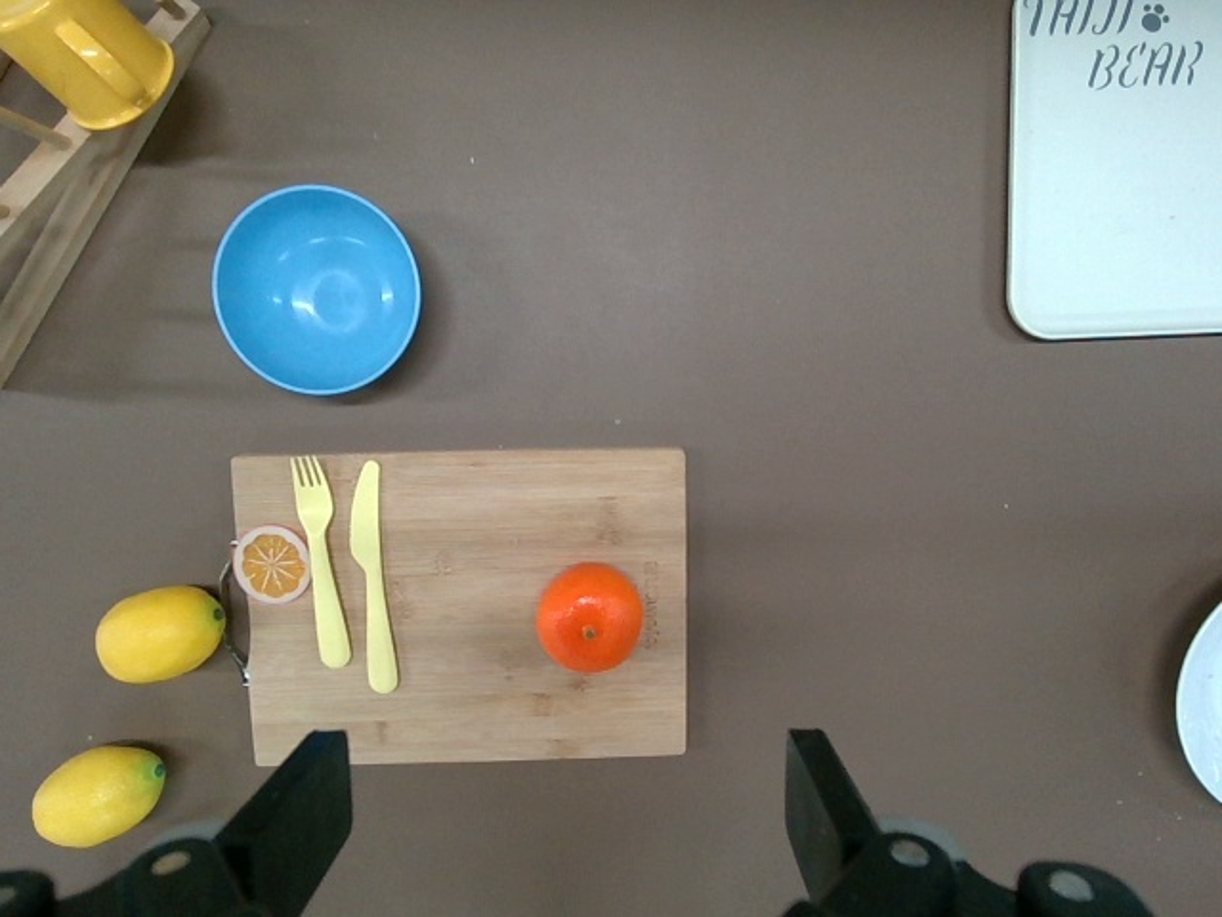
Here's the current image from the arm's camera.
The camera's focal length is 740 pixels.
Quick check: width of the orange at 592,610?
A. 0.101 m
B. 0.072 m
B
